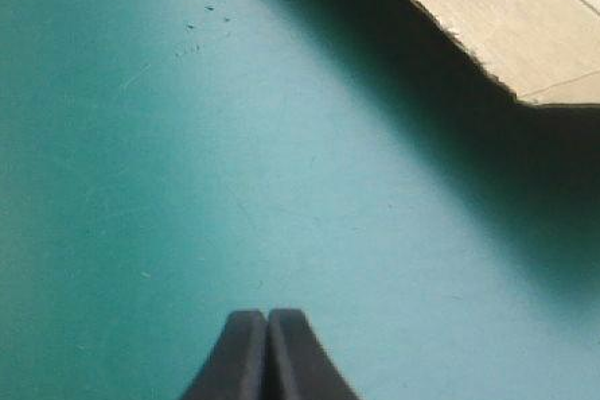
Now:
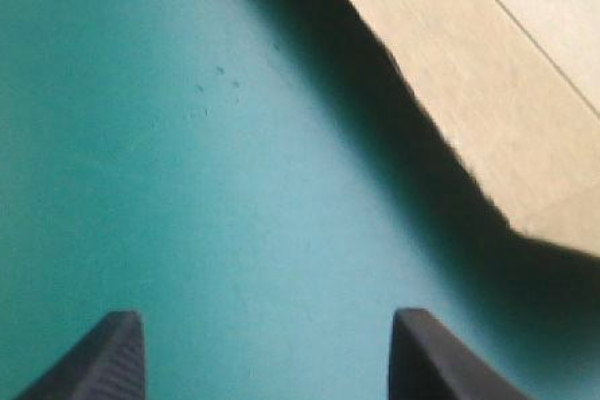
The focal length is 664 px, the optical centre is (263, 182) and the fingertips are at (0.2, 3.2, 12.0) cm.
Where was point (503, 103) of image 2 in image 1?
out of view
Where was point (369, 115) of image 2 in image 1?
[362, 36]
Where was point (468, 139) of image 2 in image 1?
[467, 27]
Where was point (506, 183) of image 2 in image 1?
[509, 64]
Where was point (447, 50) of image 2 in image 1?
out of view
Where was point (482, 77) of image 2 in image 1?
out of view
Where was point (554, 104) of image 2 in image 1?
[552, 3]
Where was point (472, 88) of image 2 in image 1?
out of view
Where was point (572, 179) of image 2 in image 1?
[579, 64]
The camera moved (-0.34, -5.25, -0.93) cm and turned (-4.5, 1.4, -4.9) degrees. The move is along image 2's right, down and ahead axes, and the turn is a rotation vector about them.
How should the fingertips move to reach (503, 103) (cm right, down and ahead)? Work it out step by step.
Same point in image 1: out of view, so can't triangulate
Estimated depth ≈ 26.8 cm
Right of the camera = (x - centre x) * depth / focal length = (503 - 263) * 26.8 / 664 = 9.7 cm
Down from the camera = (y - centre y) * depth / focal length = (103 - 182) * 26.8 / 664 = -3.2 cm
From the fingertips = (right, down, depth) - fingertips = (9.7, -3.2, 26.8) - (0.2, 3.2, 12.0) = (9.5, -6.4, 14.8) cm
Between the fingers? no
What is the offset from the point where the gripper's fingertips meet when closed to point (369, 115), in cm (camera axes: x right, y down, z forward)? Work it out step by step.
Same point in image 1: (362, 36)
Lens distortion: small
With the camera's turn undone = (362, 36) rotated by (4.5, -1.4, 4.9) degrees = (362, -11)
Disparity in y = -11 - 115 = -126 px
Pixels from centre = -11 - 182 = -193 px
Depth = (focal length * move down - pixels from centre * move ahead) / disparity = (664 * (-5.25) - (-193) * (-0.93)) / (-126) = (-3486 - 179.49) / (-126) = -3665.49 / (-126) = 29.1 cm
Right of the camera = (x - centre x) * depth / focal length = (369 - 263) * 29.1 / 664 = 4.6 cm
Down from the camera = (y - centre y) * depth / focal length = (115 - 182) * 29.1 / 664 = -2.9 cm
From the fingertips = (right, down, depth) - fingertips = (4.6, -2.9, 29.1) - (0.2, 3.2, 12.0) = (4.4, -6.1, 17.1) cm
Between the fingers? no
